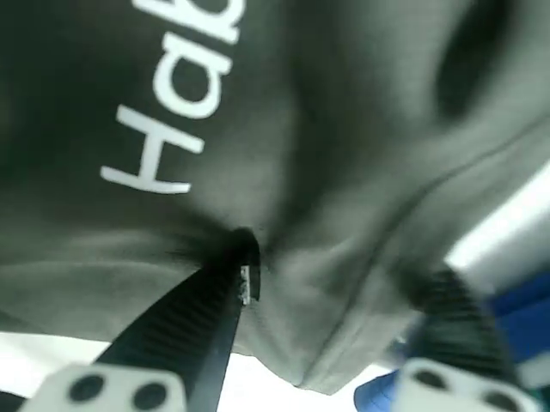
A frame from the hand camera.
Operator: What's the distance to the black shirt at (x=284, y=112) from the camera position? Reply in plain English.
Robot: I'd estimate 86 millimeters.
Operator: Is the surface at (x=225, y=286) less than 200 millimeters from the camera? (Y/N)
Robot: Y
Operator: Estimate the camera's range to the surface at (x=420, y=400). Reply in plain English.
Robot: Approximately 70 millimeters.
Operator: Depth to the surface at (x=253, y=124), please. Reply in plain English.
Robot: The surface at (x=253, y=124) sits about 88 millimeters away.
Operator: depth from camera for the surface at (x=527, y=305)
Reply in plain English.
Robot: The camera is 116 millimeters from the surface at (x=527, y=305).
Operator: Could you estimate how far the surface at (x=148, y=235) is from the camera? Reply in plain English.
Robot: Somewhere near 116 millimeters.
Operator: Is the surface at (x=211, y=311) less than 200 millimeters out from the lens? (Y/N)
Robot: Y
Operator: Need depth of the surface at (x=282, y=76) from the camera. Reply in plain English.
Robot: It's 80 millimeters away.
